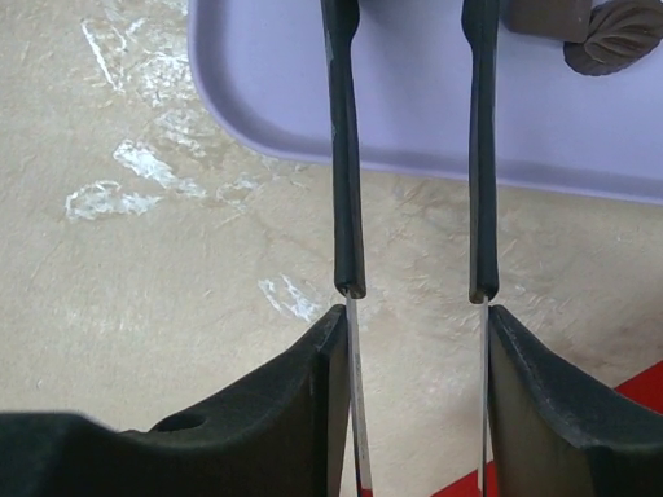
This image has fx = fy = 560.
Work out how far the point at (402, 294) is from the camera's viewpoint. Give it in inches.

About 8.7 in.

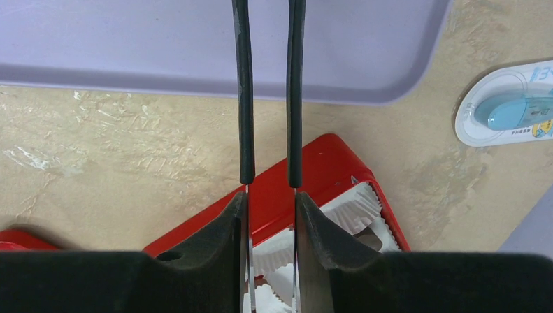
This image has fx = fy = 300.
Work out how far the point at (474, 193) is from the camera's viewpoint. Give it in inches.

About 12.4 in.

